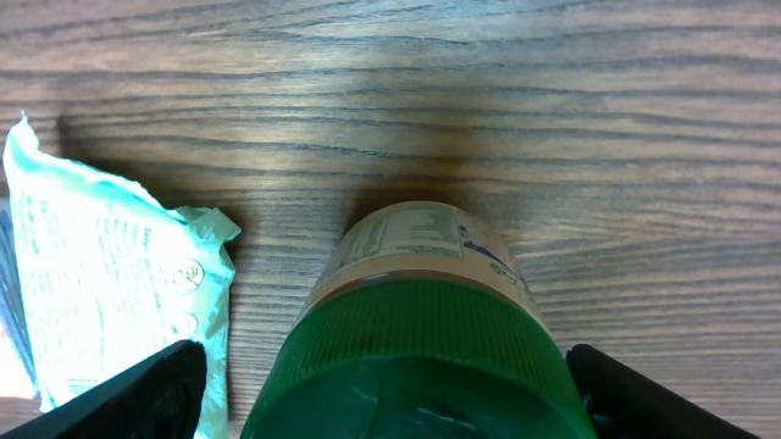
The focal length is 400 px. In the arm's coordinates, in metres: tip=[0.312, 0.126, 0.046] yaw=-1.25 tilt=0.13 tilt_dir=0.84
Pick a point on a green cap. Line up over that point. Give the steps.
Green cap: pixel (419, 359)
Where the gripper would land: (397, 267)
Offset right in the image ≈ 0.007 m
Offset up in the image ≈ 0.021 m (measured in the arm's xy plane; from this camera angle, the point appears below the landing spot)
Image right, in the arm's axes = (cos(yaw), sin(yaw)) = (cos(-1.25), sin(-1.25)) = (0.315, -0.949)
Image up, in the arm's axes = (-sin(yaw), cos(yaw)) = (0.949, 0.315)
Move = offset right · image right + offset up · image up = 0.007 · (0.315, -0.949) + 0.021 · (0.949, 0.315) = (0.022, 0.000) m
Target = tip + move = (0.312, 0.126) + (0.022, 0.000) = (0.334, 0.126) m
Distance to move = √(0.022² + 0.000²) = 0.022 m
Lined up to begin with (within 0.02 m)? 0.022 ≥ 0.02, so no
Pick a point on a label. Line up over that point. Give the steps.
Label: pixel (419, 237)
Where the gripper would land: (397, 267)
Offset right in the image ≈ 0.007 m
Offset up in the image ≈ 0.025 m
Image right, in the arm's axes = (cos(yaw), sin(yaw)) = (cos(-1.25), sin(-1.25)) = (0.315, -0.949)
Image up, in the arm's axes = (-sin(yaw), cos(yaw)) = (0.949, 0.315)
Move = offset right · image right + offset up · image up = 0.007 · (0.315, -0.949) + 0.025 · (0.949, 0.315) = (0.026, 0.001) m
Target = tip + move = (0.312, 0.126) + (0.026, 0.001) = (0.338, 0.127) m
Distance to move = √(0.026² + 0.001²) = 0.026 m
Lined up to begin with (within 0.02 m)? 0.026 ≥ 0.02, so no
